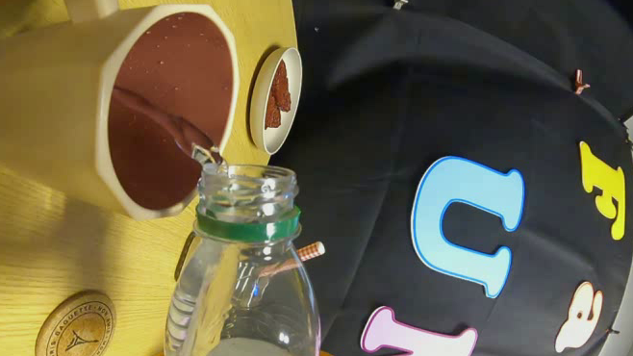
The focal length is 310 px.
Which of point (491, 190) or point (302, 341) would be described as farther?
point (491, 190)

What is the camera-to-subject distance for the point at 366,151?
2.341ft

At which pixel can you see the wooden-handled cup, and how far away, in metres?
(73, 117), 0.058 metres

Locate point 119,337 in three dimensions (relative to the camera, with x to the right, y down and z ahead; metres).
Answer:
(-0.186, 0.175, 0.224)

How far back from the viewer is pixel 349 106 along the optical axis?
0.760m

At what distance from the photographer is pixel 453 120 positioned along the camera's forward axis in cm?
75.1

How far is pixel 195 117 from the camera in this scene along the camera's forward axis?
138 mm

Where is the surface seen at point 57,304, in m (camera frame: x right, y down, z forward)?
(-0.177, 0.096, 0.146)

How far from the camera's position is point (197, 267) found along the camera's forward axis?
87mm

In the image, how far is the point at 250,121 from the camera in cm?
44.7

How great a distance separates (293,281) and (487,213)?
0.711m

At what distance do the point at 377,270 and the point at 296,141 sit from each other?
1.211 feet

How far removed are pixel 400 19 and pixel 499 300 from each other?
34.75 inches

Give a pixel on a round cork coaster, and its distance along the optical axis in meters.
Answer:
[75,335], 0.159 meters

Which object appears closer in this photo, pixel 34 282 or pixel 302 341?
pixel 302 341

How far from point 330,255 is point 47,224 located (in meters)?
0.549

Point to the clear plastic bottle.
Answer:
(241,329)

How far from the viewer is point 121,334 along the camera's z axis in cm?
22.7

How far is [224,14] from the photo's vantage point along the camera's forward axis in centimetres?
29.3

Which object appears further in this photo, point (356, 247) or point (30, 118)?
point (356, 247)

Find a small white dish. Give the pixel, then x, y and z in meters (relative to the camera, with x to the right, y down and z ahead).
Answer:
(277, 100), at (-0.058, -0.147, 0.503)
